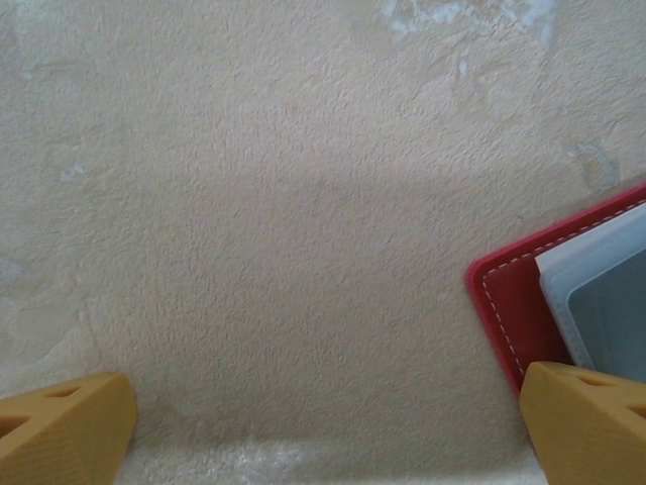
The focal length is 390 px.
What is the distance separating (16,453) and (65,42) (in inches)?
3.37

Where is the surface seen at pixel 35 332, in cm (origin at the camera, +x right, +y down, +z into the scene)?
(-6.8, 2.2, 9.4)

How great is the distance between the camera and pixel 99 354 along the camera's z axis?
0.095 meters

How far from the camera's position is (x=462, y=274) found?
0.315ft

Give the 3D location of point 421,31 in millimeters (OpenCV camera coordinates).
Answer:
(24, -50, 93)

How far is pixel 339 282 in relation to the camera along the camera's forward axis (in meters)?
0.095

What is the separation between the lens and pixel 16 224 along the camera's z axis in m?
0.093

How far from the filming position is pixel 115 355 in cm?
9.5

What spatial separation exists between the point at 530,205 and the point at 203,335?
0.086m

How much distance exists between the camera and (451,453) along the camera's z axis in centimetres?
9.8

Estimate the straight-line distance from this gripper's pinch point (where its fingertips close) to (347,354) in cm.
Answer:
0.9

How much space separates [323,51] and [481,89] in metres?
0.039

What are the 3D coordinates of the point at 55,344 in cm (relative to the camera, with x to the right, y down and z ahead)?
(-6.4, 2.5, 9.4)

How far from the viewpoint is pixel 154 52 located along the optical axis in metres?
0.092

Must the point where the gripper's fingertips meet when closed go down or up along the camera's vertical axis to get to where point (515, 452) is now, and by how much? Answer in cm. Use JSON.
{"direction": "down", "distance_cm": 1.9}

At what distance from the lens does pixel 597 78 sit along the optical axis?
0.095 meters

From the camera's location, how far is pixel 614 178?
3.78 inches

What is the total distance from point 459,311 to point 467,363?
1.3cm

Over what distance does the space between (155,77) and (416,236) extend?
73mm

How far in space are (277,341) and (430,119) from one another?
0.065 meters

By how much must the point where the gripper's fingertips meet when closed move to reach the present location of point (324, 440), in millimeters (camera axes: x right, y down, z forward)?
(1, 15, 4)

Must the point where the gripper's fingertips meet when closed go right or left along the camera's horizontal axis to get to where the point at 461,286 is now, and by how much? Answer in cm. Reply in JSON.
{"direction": "right", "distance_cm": 3.4}
